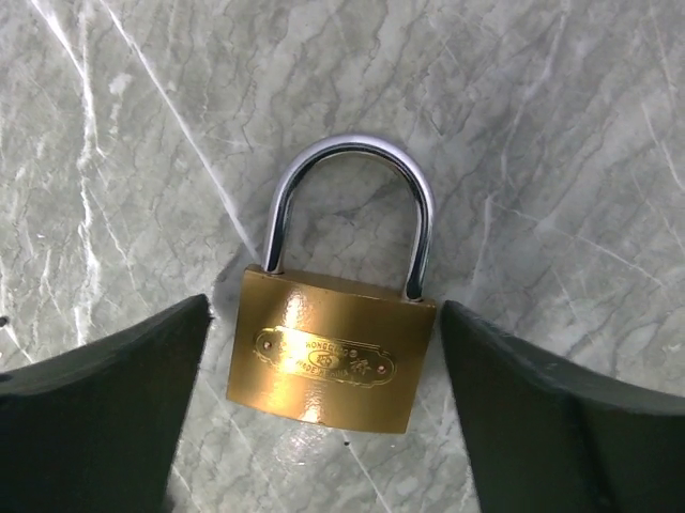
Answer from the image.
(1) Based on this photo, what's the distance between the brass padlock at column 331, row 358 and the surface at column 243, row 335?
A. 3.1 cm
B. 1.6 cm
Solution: A.
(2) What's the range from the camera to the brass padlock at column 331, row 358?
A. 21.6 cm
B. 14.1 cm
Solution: B.
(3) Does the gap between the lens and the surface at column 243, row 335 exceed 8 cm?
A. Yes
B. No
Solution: A.
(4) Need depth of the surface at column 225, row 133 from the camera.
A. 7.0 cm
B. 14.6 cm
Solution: B.
